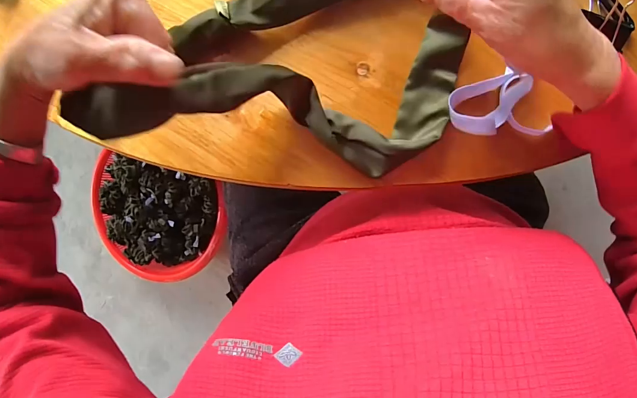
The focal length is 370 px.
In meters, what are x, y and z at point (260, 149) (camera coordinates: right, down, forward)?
(-0.042, -0.036, 0.268)

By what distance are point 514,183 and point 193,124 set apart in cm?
41.9

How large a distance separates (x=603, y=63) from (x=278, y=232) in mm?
393

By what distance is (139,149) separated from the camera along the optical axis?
277mm

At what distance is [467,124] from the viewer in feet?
0.73

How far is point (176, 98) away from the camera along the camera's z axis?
183 millimetres

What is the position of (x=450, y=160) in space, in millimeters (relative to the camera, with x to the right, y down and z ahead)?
(93, -26, 249)

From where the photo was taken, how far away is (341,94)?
25.7 centimetres

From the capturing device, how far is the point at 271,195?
47.5 centimetres

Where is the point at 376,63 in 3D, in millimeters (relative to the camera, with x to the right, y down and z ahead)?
(42, -97, 252)

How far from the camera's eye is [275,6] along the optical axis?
0.23 m

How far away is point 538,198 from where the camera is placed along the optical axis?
1.542ft

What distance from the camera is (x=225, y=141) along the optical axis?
0.27m

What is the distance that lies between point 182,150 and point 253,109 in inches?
2.56

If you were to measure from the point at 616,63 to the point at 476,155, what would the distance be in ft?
0.40

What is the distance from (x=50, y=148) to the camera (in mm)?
1067

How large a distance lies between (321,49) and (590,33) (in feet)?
0.60
